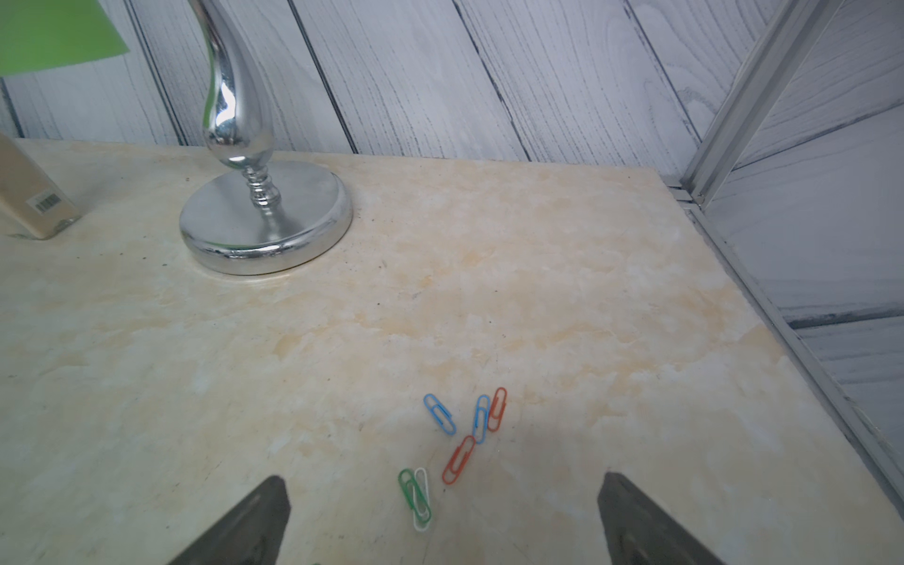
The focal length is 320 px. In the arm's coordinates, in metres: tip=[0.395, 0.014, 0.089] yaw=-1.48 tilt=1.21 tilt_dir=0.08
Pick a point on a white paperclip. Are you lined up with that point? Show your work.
White paperclip: pixel (422, 528)
Where the gripper would land, going straight down: (444, 532)
Error right in the image ≈ -0.011 m
Error up in the image ≈ 0.001 m
Image right, in the arm's axes = (cos(yaw), sin(yaw)) = (cos(-1.48), sin(-1.48)) = (0.091, -0.996)
Image up, in the arm's axes = (-sin(yaw), cos(yaw)) = (0.996, 0.091)
Move = error right * image right + error up * image up = -0.011 * (0.091, -0.996) + 0.001 * (0.996, 0.091) = (0.000, 0.011) m
Goal = tip + move = (0.395, 0.014) + (0.000, 0.011) = (0.395, 0.025) m
Distance to move = sqrt(0.000^2 + 0.011^2) = 0.011 m
Lined up (within 0.02 m)? 0.011 < 0.02, so yes
